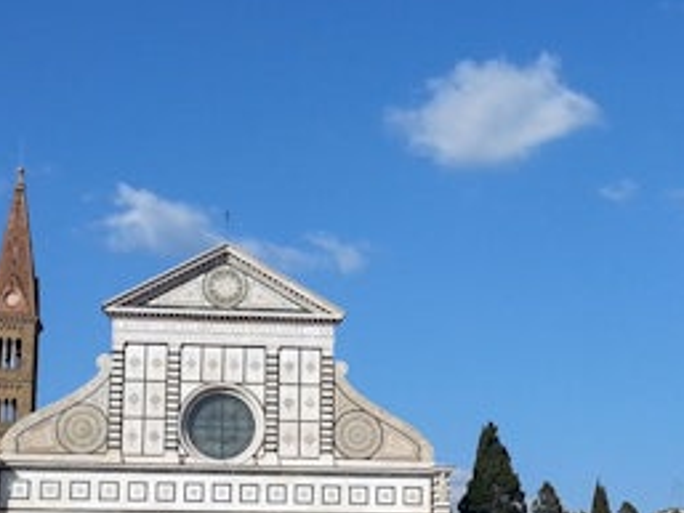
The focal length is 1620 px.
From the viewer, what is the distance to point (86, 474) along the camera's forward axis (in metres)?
68.0

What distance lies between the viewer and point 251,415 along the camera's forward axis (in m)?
69.5

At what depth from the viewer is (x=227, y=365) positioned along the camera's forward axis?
69740 mm

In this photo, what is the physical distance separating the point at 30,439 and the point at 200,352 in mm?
8012

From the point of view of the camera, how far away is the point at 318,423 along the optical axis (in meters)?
69.1

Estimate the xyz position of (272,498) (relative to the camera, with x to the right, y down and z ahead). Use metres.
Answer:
(-2.90, 10.21, 68.08)

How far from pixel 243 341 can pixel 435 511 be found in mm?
10998

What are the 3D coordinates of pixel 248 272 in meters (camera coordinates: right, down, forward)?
(-4.03, 0.71, 70.86)

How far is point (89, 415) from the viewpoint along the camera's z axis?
227 ft

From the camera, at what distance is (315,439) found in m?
69.0

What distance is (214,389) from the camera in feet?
228

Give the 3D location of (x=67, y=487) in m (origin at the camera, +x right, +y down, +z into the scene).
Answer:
(-11.40, 9.67, 67.89)

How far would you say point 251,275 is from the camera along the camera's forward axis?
232 ft

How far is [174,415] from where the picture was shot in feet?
226

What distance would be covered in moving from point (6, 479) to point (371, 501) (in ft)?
49.9

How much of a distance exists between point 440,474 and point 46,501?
650 inches
